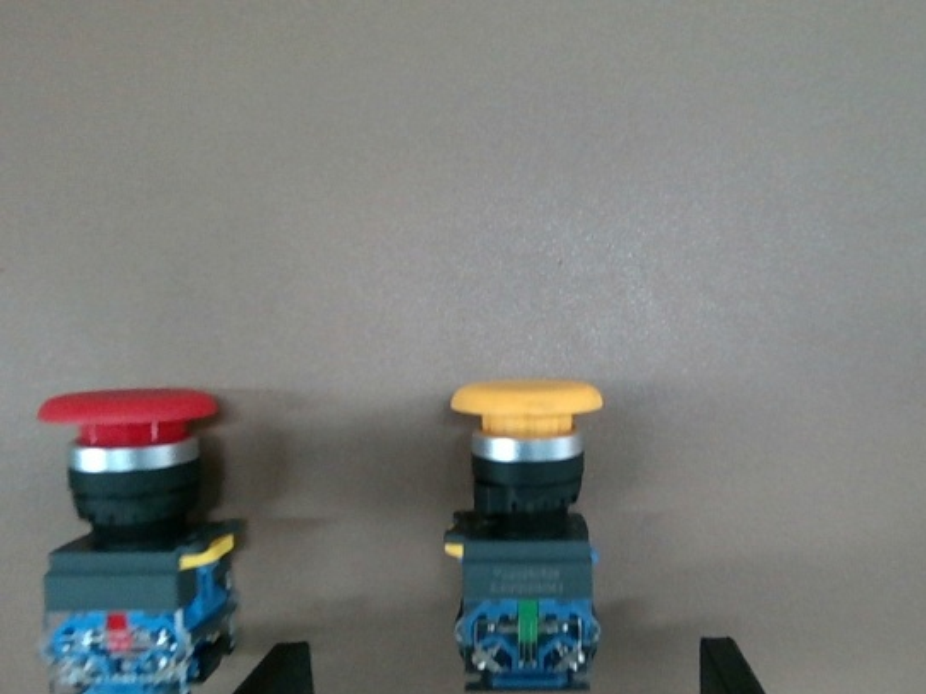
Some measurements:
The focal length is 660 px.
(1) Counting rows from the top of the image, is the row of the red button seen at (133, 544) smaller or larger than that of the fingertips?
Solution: smaller
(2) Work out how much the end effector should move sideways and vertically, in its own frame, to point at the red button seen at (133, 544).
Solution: left 96 millimeters / up 25 millimeters
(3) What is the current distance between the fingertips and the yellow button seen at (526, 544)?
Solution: 27 millimeters
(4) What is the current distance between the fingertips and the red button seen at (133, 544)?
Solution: 100 millimeters
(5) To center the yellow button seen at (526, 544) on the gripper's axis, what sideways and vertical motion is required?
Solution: right 5 millimeters / up 25 millimeters
